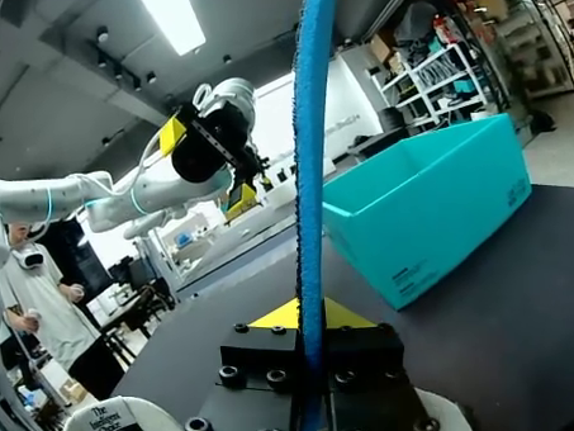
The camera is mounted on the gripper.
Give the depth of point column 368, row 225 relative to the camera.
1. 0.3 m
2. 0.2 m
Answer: 1.
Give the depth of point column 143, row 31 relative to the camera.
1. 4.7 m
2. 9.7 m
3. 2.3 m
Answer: 3.
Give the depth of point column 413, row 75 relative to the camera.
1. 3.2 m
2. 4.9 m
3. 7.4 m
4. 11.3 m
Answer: 1.
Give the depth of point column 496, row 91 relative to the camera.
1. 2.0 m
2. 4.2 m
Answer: 1.
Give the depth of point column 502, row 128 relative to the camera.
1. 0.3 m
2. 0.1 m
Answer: 1.
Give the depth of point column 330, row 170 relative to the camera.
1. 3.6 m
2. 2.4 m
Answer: 2.
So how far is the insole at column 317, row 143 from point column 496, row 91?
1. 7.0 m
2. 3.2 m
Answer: 2.
